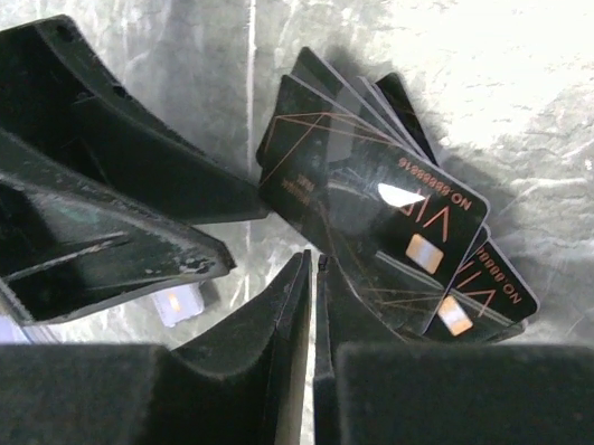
Work out which of the surface at (147, 208) and the surface at (123, 44) is closer to the camera.
(A) the surface at (147, 208)
(B) the surface at (123, 44)

(A) the surface at (147, 208)

The surface at (282, 15) is how far from the camera?
(A) 7 inches
(B) 3 inches
(C) 10 inches
(D) 5 inches

(A) 7 inches

I'd like the distance from the camera to the surface at (243, 259).
(A) 3 inches
(B) 5 inches
(C) 2 inches
(D) 9 inches

(D) 9 inches

I need the depth offset of the surface at (531, 229) relative to the surface at (573, 443), please.
(A) 2 inches
(B) 8 inches
(C) 4 inches

(C) 4 inches

What's the z-distance of the surface at (115, 20) from the camera?
(A) 22 inches
(B) 11 inches

(B) 11 inches

